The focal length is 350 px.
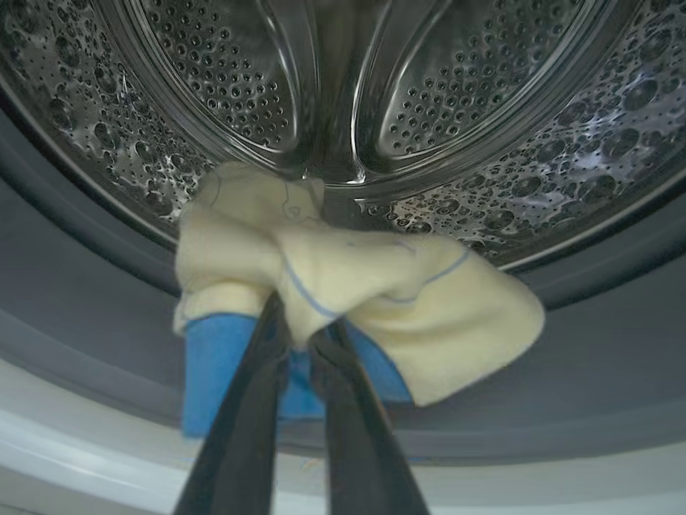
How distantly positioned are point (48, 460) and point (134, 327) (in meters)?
0.106

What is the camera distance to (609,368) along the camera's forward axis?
0.123 m

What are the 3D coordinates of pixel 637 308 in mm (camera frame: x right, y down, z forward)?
(101, 18, 129)

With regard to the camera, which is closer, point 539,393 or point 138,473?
point 539,393

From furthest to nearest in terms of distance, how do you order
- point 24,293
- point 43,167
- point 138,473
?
point 138,473 > point 43,167 > point 24,293

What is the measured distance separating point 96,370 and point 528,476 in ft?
0.656

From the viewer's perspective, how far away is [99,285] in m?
0.133

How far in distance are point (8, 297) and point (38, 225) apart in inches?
1.55

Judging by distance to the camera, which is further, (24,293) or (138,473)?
(138,473)

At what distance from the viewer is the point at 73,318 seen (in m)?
0.118

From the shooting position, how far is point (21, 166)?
132mm

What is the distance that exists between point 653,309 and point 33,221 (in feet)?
0.766

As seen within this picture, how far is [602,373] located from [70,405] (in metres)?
0.219

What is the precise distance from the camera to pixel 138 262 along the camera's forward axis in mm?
158

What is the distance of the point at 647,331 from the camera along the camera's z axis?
0.403 ft

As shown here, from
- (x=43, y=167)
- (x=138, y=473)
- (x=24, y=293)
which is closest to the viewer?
(x=24, y=293)

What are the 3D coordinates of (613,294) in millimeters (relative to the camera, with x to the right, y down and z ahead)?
(99, 14, 137)

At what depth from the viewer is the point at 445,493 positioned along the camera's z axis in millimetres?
186

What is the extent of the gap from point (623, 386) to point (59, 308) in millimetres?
195

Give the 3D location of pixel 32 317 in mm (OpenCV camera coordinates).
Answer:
(-106, 21, 106)

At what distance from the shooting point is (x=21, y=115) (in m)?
0.138

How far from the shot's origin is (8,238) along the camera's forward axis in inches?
4.45

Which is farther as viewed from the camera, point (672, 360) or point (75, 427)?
point (75, 427)
